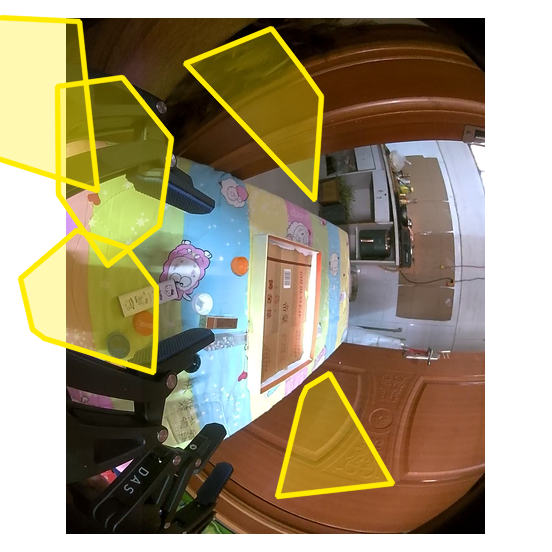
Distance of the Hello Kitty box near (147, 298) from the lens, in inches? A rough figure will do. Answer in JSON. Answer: {"value_in": 8}
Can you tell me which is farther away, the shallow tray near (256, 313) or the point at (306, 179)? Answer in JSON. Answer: {"value": "point at (306, 179)"}
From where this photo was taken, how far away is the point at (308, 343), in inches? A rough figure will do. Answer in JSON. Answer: {"value_in": 20}
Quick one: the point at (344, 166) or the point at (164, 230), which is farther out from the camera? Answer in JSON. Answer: {"value": "point at (344, 166)"}
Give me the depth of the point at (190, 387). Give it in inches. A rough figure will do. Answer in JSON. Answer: {"value_in": 10}
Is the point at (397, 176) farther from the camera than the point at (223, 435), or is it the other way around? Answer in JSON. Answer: {"value": "point at (397, 176)"}
